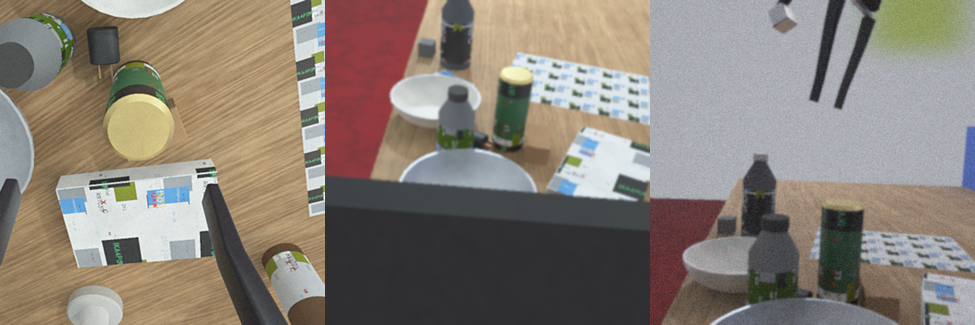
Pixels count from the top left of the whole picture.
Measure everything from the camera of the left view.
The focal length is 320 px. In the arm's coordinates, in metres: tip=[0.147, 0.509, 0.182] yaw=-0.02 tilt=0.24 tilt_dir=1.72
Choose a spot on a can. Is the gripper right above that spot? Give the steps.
Can: at (137, 113)
Spot straight below the gripper: (125, 60)
Error right in the image ≈ 0.012 m
Error up in the image ≈ -0.012 m
Image right, in the arm's axes = (cos(yaw), sin(yaw)) = (cos(-0.02), sin(-0.02)) = (1.000, -0.020)
Image up, in the arm's axes = (-sin(yaw), cos(yaw)) = (0.020, 1.000)
Move = error right · image right + error up · image up = 0.012 · (1.000, -0.020) + (-0.012) · (0.020, 1.000) = (0.012, -0.012) m
Goal = tip + move = (0.147, 0.509) + (0.012, -0.012) = (0.159, 0.497) m
Length of the move = √(0.012² + (-0.012)²) = 0.017 m
Lined up (within 0.02 m)? 0.017 < 0.02, so yes
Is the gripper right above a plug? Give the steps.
Plug: at (104, 46)
Spot straight below the gripper: (125, 60)
Error right in the image ≈ -0.021 m
Error up in the image ≈ 0.016 m
Image right, in the arm's axes = (cos(yaw), sin(yaw)) = (cos(-0.02), sin(-0.02)) = (1.000, -0.020)
Image up, in the arm's axes = (-sin(yaw), cos(yaw)) = (0.020, 1.000)
Move = error right · image right + error up · image up = -0.021 · (1.000, -0.020) + 0.016 · (0.020, 1.000) = (-0.021, 0.016) m
Goal = tip + move = (0.147, 0.509) + (-0.021, 0.016) = (0.126, 0.525) m
Length of the move = √((-0.021)² + 0.016²) = 0.026 m
Lined up (within 0.02 m)? 0.026 ≥ 0.02, so no
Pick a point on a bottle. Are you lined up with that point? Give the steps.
Bottle: at (30, 51)
Spot straight below the gripper: (125, 60)
Error right in the image ≈ -0.068 m
Error up in the image ≈ 0.023 m
Image right, in the arm's axes = (cos(yaw), sin(yaw)) = (cos(-0.02), sin(-0.02)) = (1.000, -0.020)
Image up, in the arm's axes = (-sin(yaw), cos(yaw)) = (0.020, 1.000)
Move = error right · image right + error up · image up = -0.068 · (1.000, -0.020) + 0.023 · (0.020, 1.000) = (-0.068, 0.024) m
Goal = tip + move = (0.147, 0.509) + (-0.068, 0.024) = (0.079, 0.533) m
Length of the move = √((-0.068)² + 0.024²) = 0.072 m
Lined up (within 0.02 m)? 0.072 ≥ 0.02, so no
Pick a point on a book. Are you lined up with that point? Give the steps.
Book: at (137, 213)
Spot straight below the gripper: (125, 60)
Error right in the image ≈ 0.024 m
Error up in the image ≈ -0.178 m
Image right, in the arm's axes = (cos(yaw), sin(yaw)) = (cos(-0.02), sin(-0.02)) = (1.000, -0.020)
Image up, in the arm's axes = (-sin(yaw), cos(yaw)) = (0.020, 1.000)
Move = error right · image right + error up · image up = 0.024 · (1.000, -0.020) + (-0.178) · (0.020, 1.000) = (0.020, -0.178) m
Goal = tip + move = (0.147, 0.509) + (0.020, -0.178) = (0.167, 0.331) m
Length of the move = √(0.020² + (-0.178)²) = 0.179 m
Lined up (within 0.02 m)? 0.179 ≥ 0.02, so no
